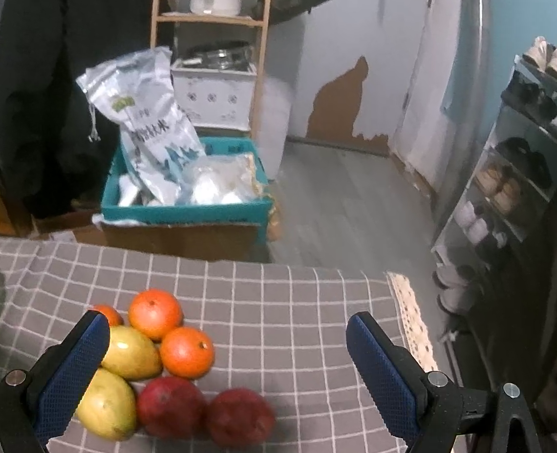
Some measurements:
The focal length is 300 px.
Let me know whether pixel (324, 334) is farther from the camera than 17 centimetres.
yes
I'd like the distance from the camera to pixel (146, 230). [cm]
56.7
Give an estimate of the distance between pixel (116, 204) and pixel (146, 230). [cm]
10.4
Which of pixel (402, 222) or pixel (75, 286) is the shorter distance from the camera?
pixel (75, 286)
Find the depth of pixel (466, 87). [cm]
110.0
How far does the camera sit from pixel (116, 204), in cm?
58.2
